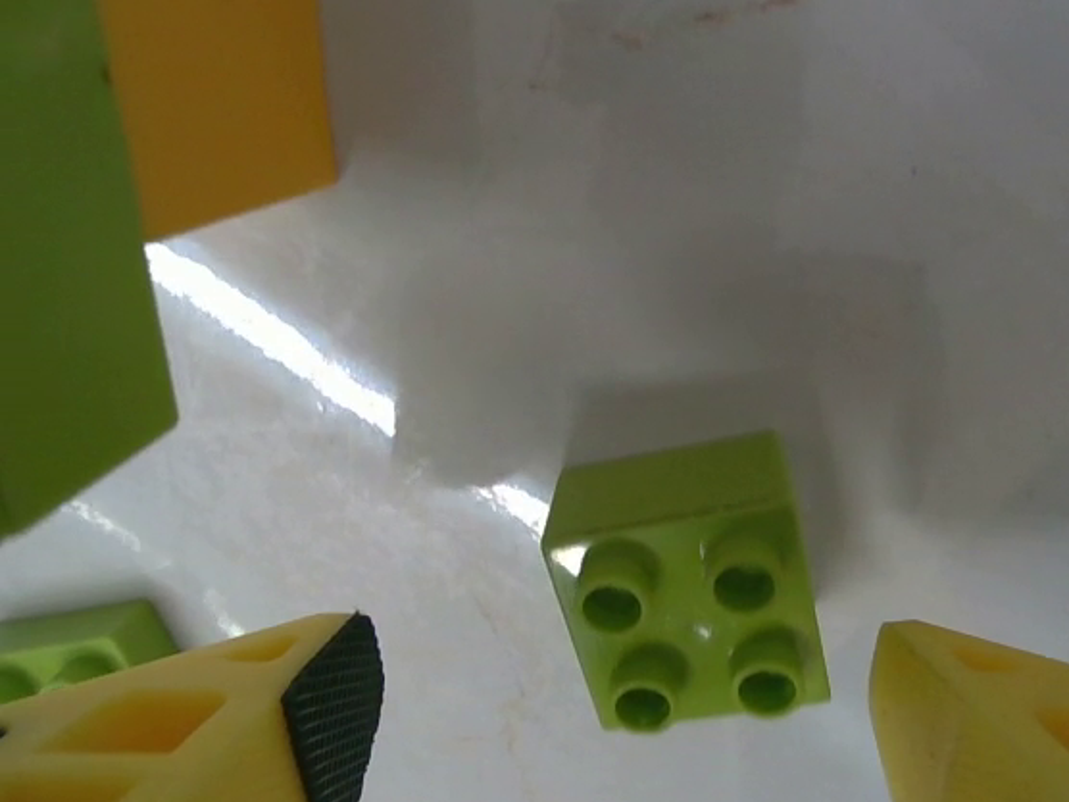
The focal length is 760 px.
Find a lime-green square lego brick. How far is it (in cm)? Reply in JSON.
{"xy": [687, 585], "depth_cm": 9.2}
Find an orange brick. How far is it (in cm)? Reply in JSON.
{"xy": [214, 52], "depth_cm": 7.2}
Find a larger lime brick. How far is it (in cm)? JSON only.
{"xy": [68, 227], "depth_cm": 5.3}
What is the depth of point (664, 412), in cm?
10.6
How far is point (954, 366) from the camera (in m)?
0.100
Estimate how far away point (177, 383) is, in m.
0.110
